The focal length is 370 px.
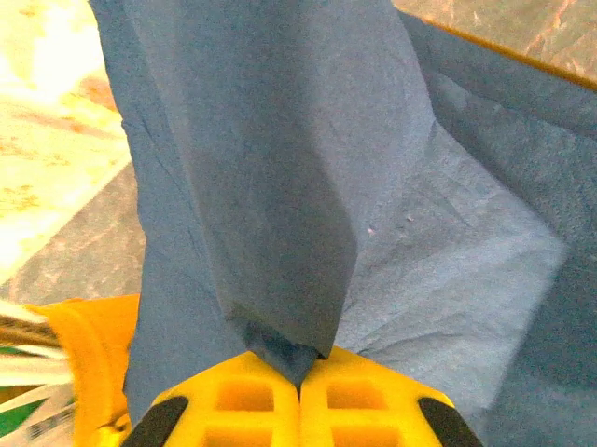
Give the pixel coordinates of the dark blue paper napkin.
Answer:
(279, 186)

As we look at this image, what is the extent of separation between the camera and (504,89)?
14.4 centimetres

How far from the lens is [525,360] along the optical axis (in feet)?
0.440

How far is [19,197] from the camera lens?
0.360 meters

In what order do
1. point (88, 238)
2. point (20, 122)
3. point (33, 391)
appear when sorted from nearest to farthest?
point (33, 391)
point (20, 122)
point (88, 238)

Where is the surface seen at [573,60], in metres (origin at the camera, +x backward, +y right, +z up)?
(-0.188, 0.141, 0.083)

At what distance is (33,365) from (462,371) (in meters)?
0.183

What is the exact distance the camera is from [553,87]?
13.8 centimetres

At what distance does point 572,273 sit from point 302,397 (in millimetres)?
119

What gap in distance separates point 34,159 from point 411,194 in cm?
34.1

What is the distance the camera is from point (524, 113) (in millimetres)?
141

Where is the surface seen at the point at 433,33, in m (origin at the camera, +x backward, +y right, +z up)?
(-0.157, 0.057, 0.082)

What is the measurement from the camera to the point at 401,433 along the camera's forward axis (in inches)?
2.22

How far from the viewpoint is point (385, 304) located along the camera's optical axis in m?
0.157

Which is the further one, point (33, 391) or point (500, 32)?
point (500, 32)

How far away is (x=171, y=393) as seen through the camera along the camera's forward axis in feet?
0.213

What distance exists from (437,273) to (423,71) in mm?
86

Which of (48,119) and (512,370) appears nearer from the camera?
(512,370)
